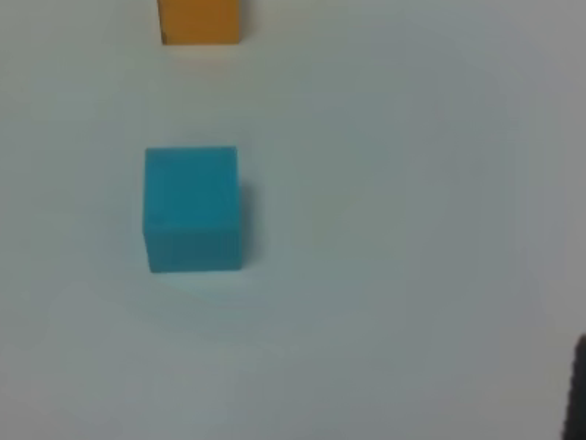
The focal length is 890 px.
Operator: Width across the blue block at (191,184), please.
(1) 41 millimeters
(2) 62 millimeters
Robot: (1) 41 millimeters
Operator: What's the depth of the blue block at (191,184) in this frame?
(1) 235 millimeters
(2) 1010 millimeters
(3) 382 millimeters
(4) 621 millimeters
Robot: (3) 382 millimeters
